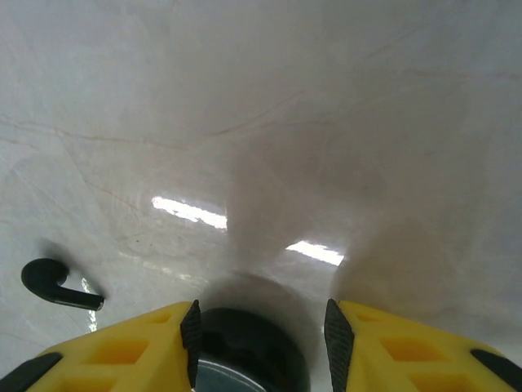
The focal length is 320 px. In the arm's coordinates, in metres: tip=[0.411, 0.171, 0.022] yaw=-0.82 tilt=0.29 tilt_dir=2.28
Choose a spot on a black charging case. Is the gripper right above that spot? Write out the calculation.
Black charging case: pixel (249, 351)
Where the gripper would land: (270, 295)
Gap right in the picture ≈ -0.002 m
Gap up in the picture ≈ -0.006 m
Picture right, in the arm's axes = (cos(yaw), sin(yaw)) = (cos(-0.82), sin(-0.82)) = (0.682, -0.731)
Picture up, in the arm's axes = (-sin(yaw), cos(yaw)) = (0.731, 0.682)
Move = gap right * picture right + gap up * picture up = -0.002 * (0.682, -0.731) + (-0.006) * (0.731, 0.682) = (-0.006, -0.003) m
New position = tip + move = (0.411, 0.171) + (-0.006, -0.003) = (0.405, 0.168) m
Distance to move = sqrt((-0.006)^2 + (-0.003)^2) = 0.007 m
Lined up (within 0.02 m)? 0.007 < 0.02, so yes
